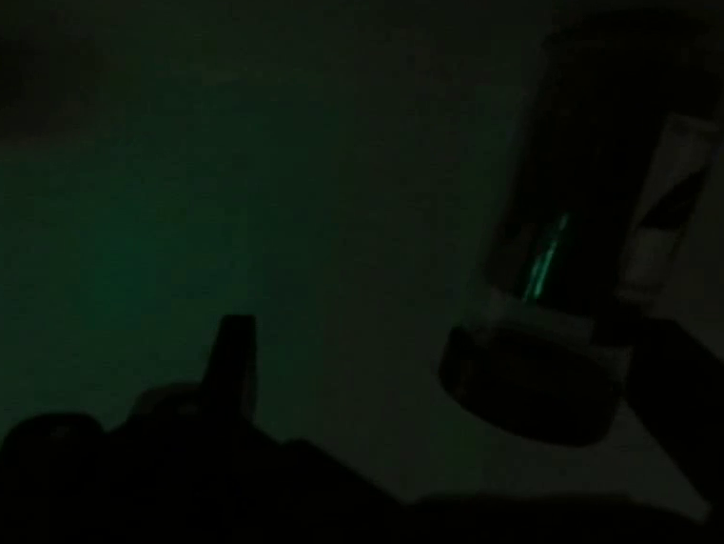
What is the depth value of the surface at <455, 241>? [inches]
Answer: Around 10.8in.
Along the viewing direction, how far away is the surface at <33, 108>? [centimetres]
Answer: Around 30.0cm.
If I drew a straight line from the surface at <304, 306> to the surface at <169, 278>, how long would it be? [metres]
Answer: Around 0.061m.
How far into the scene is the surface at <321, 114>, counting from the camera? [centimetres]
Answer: Around 27.9cm.
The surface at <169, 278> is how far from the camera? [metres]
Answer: Around 0.298m.
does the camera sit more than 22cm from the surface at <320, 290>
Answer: Yep.
